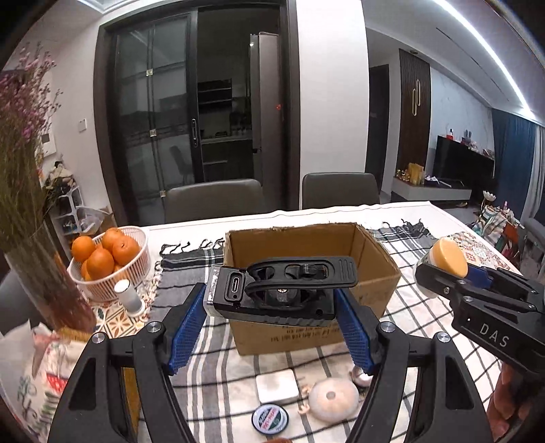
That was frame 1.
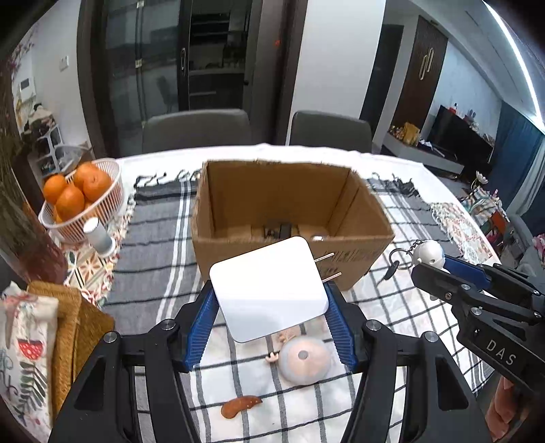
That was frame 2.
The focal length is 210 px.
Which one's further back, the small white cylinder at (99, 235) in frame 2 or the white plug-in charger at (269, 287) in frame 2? the small white cylinder
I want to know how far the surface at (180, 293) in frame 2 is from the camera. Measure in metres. 0.30 meters
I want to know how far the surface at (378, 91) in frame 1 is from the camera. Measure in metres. 2.32 meters
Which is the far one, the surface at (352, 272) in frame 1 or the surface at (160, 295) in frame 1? the surface at (160, 295) in frame 1
